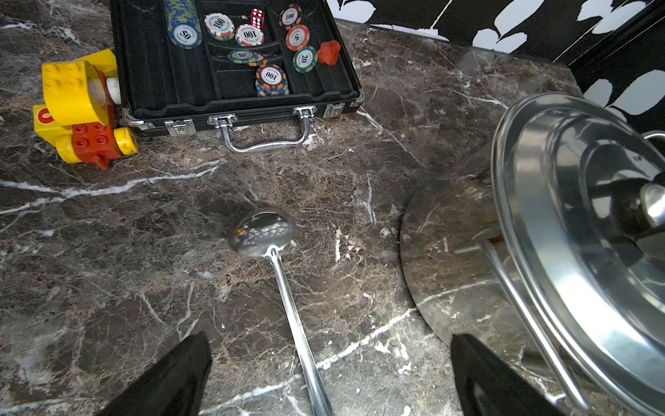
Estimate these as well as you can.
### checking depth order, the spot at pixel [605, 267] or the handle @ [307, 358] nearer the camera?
Pretty sure it's the spot at pixel [605, 267].

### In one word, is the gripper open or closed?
Open

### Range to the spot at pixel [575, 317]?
Somewhere near 6.5 inches.

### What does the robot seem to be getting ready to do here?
It seems to be reaching toward the long metal ladle on the marble surface, perhaps to pick it up.

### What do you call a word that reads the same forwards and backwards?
A word that reads the same in both directions is called a palindrome.

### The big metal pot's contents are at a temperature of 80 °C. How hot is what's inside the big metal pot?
80 °C

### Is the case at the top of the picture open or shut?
It is open.

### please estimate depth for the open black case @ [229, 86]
That's 13.1 inches.

